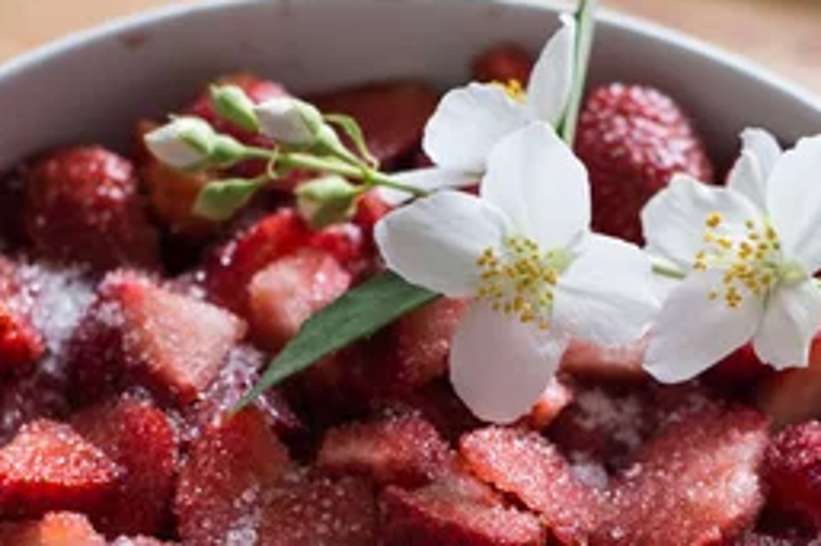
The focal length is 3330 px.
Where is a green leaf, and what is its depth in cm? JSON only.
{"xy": [343, 327], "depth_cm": 52.7}
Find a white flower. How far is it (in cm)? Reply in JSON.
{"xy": [522, 273], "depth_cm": 51.7}
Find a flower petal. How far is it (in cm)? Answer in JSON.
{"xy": [816, 196], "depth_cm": 52.1}
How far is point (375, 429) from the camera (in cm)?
53.0
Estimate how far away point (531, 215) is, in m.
0.515
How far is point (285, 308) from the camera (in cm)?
54.2
